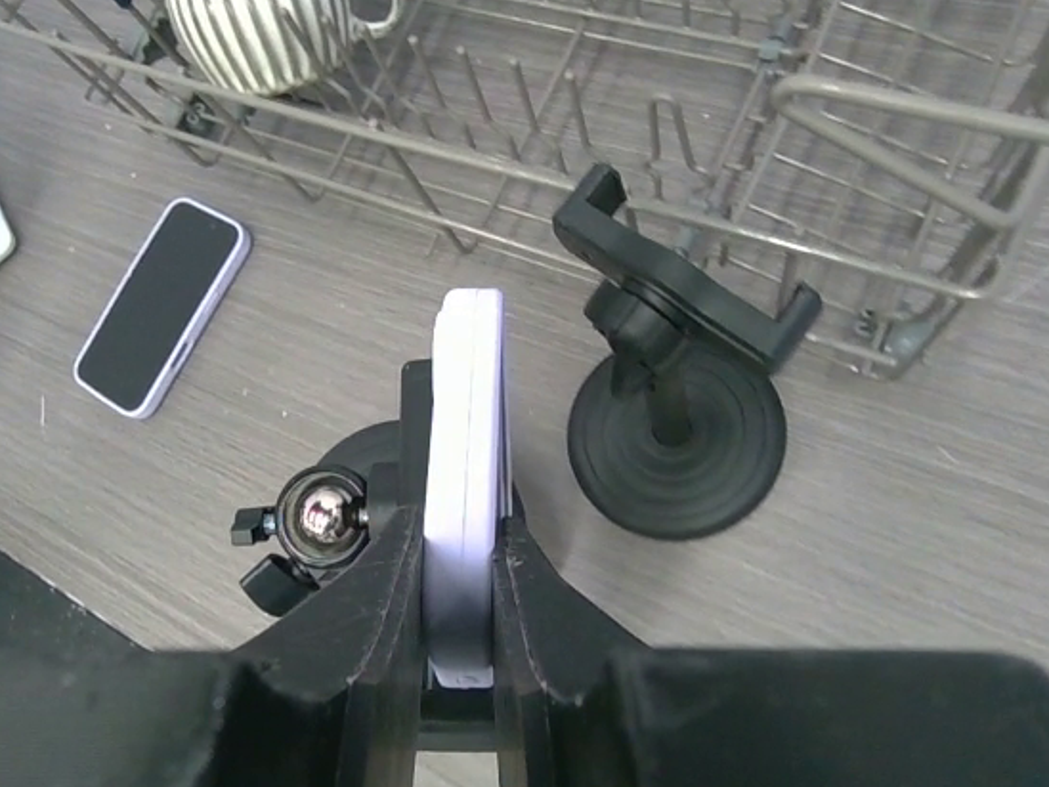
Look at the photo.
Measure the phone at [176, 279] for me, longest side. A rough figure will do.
15 cm
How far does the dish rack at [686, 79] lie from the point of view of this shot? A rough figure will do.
44 cm
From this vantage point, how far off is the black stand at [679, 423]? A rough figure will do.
36 cm
